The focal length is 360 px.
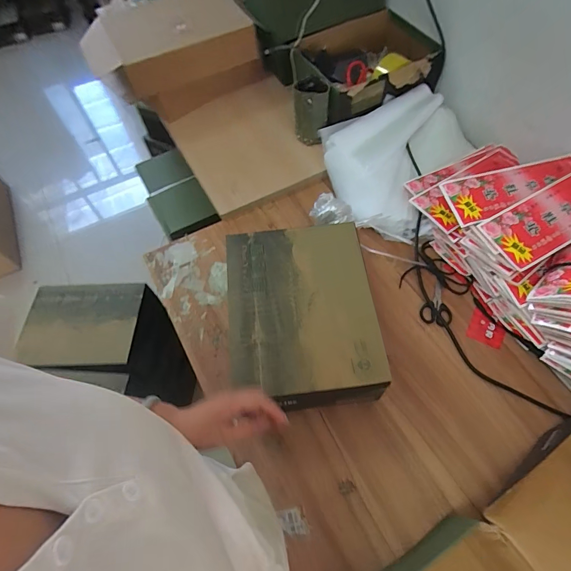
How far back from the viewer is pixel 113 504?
0.701 ft

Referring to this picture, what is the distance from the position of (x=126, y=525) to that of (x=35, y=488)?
0.053 meters

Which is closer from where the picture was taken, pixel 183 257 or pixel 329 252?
pixel 329 252

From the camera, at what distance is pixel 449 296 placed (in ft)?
2.492

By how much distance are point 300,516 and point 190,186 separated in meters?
0.945

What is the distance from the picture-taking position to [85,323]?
105.4 cm

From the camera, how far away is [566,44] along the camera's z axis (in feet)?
2.707

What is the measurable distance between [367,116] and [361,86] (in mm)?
76

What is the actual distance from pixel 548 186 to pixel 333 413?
628 millimetres

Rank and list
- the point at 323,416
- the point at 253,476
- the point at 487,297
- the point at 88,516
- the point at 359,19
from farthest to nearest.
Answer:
the point at 359,19 → the point at 487,297 → the point at 323,416 → the point at 253,476 → the point at 88,516

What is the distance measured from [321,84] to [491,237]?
55.1cm

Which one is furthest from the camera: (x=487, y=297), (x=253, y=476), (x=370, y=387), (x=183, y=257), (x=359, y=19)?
(x=359, y=19)

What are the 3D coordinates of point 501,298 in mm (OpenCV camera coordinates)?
(438, 29, 717)

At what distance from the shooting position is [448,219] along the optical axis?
791 mm

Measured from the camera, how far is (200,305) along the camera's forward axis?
2.603 feet

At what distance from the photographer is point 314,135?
0.990 m

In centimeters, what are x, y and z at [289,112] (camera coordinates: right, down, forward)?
(1.3, -44.3, 98.4)

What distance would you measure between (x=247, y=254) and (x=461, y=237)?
444mm

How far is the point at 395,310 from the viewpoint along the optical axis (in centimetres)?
74.5

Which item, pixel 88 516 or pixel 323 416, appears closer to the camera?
pixel 88 516

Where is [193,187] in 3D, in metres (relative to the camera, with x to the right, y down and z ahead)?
(-0.276, -0.290, 1.151)

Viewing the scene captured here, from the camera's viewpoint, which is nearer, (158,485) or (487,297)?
(158,485)

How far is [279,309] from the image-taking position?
63.0 cm
